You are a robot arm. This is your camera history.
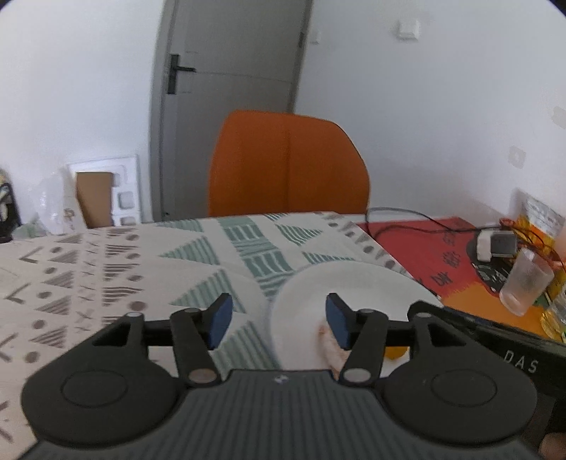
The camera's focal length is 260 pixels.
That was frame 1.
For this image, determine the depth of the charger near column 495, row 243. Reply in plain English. Close to 0.431 m.
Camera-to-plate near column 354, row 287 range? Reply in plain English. 0.293 m, roughly.
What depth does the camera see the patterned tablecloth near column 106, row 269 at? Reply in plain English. Close to 0.273 m.
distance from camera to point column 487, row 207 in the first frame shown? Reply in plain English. I'd say 0.605 m.
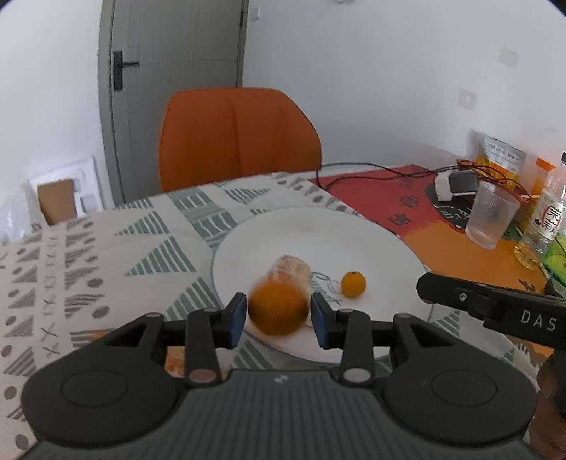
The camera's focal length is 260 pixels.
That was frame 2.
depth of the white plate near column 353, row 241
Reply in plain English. 0.296 m.
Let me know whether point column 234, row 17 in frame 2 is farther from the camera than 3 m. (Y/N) N
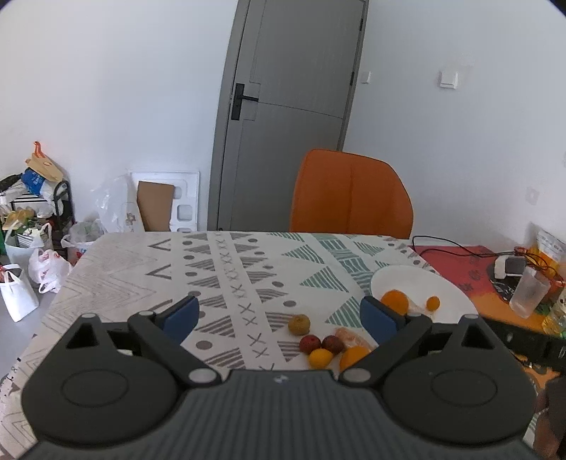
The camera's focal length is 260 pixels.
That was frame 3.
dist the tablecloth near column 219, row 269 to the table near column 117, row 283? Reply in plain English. Straight line: 0.164 m.
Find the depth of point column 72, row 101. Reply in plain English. The depth is 1.090 m.
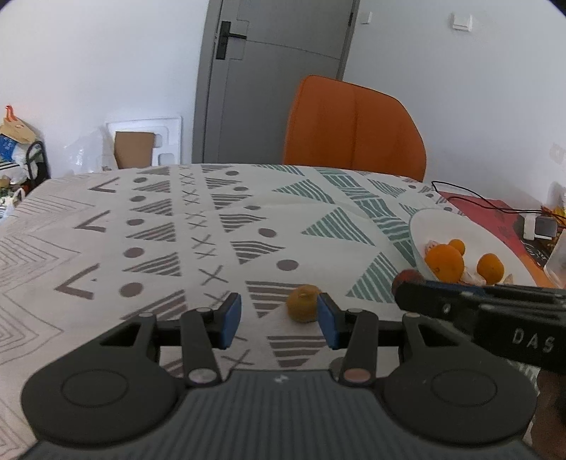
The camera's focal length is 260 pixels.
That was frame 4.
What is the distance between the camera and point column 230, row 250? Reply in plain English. Roughly 0.221 m.
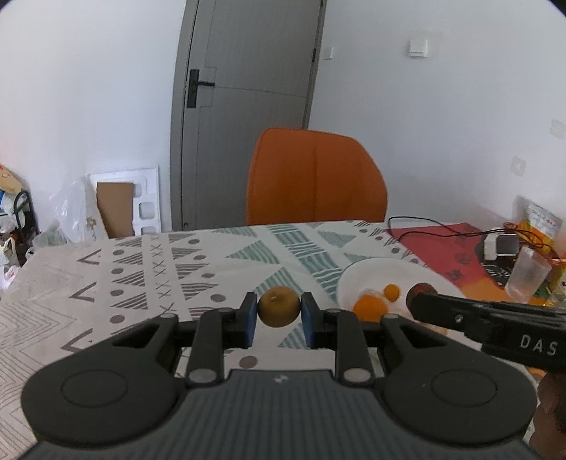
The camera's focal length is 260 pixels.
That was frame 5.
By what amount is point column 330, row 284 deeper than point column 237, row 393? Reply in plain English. by 0.306 m
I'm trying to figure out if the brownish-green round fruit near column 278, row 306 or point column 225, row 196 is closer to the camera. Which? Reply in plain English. It looks like the brownish-green round fruit near column 278, row 306 is nearer.
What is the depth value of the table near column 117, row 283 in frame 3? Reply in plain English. 0.327 m.
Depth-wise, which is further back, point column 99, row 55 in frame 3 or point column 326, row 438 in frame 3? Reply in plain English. Point column 99, row 55 in frame 3 lies farther out.
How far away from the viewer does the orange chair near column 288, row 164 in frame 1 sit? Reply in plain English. Somewhere near 0.714 m.
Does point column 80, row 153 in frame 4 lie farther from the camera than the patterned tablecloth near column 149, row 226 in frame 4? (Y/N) Y
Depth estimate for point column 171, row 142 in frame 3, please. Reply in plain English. Around 1.447 m.
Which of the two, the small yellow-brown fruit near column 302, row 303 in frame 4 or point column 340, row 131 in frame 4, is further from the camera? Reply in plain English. Point column 340, row 131 in frame 4 is farther.
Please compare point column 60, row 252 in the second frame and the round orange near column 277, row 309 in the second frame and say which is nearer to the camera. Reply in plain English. It looks like the round orange near column 277, row 309 in the second frame is nearer.
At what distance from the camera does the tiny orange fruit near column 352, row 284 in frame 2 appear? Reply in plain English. It's roughly 0.239 m from the lens.
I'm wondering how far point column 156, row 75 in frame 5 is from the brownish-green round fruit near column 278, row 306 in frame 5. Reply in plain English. I'd say 1.546 m.
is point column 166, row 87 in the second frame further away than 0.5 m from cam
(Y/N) Y
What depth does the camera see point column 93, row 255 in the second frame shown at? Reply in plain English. 0.261 m.
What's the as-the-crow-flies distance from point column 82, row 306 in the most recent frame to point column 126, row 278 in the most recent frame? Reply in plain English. Best guess: 0.077 m.
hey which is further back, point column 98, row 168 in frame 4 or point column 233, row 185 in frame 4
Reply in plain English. Point column 98, row 168 in frame 4 sits farther back.
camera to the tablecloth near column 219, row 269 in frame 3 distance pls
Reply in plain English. Around 0.407 m.
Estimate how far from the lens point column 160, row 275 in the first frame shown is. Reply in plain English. It's roughly 0.284 m from the lens.
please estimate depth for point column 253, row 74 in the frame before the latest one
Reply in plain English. 1.295 m or so.
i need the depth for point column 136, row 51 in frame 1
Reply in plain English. 0.992 m.
